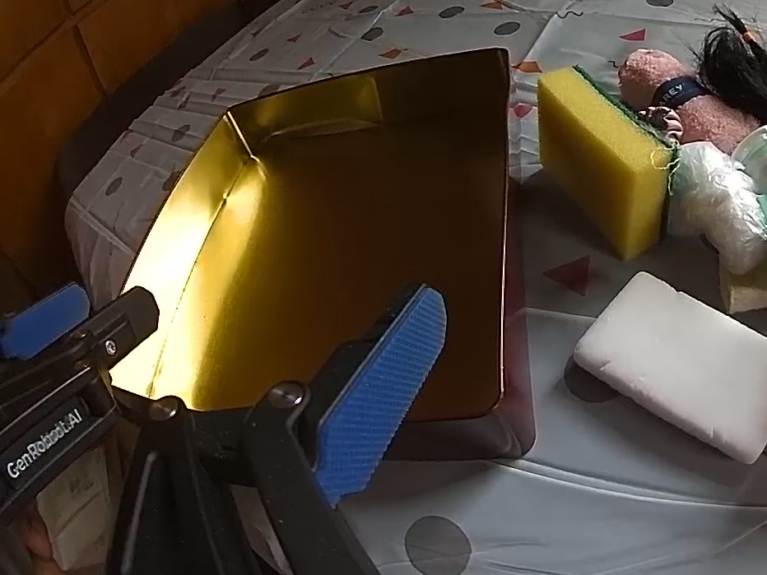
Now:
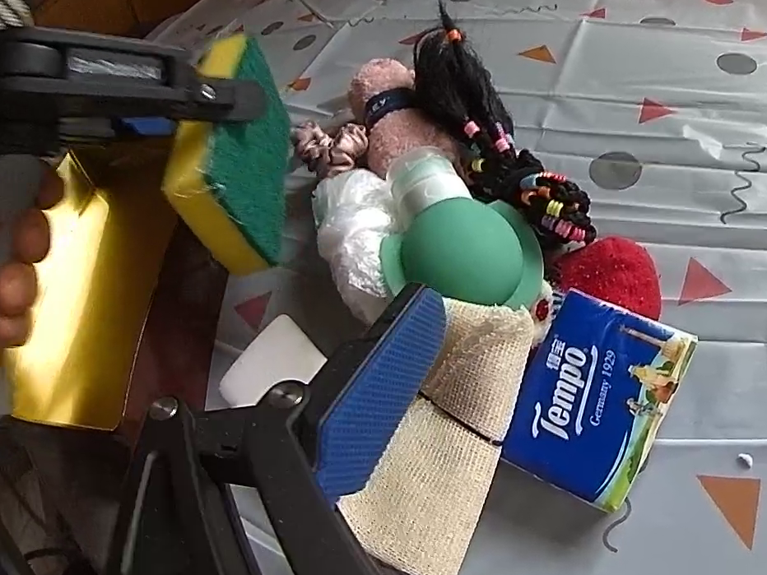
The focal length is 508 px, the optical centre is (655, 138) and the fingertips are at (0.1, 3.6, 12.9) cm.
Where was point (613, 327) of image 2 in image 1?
out of view
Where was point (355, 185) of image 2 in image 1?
[711, 156]
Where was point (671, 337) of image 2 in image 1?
out of view
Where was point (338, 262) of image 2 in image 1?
[729, 216]
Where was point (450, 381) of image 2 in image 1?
out of view
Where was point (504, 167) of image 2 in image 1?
out of view
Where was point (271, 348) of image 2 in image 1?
[643, 302]
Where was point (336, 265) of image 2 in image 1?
[725, 218]
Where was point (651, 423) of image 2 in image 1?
out of view
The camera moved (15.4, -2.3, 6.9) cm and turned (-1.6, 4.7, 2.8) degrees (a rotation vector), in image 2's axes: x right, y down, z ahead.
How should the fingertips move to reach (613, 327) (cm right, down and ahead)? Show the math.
Match in image 1: out of view, so can't triangulate
Depth by eye ~ 17.9 cm
Right of the camera ~ -1.5 cm
Down from the camera ~ 7.0 cm
Offset = (right, down, depth) - fingertips = (-1.5, 7.0, 17.9) - (0.1, 3.6, 12.9) = (-1.6, 3.4, 5.0) cm
Between the fingers? no
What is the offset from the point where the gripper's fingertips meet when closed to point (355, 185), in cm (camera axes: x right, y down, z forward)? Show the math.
Match in image 1: (711, 156)
Lens distortion: too large to triangulate
Depth by eye ~ 21.4 cm
Right of the camera ~ -14.5 cm
Down from the camera ~ 2.3 cm
Offset = (right, down, depth) - fingertips = (-14.5, 2.3, 21.4) - (0.1, 3.6, 12.9) = (-14.6, -1.3, 8.5) cm
Between the fingers? no
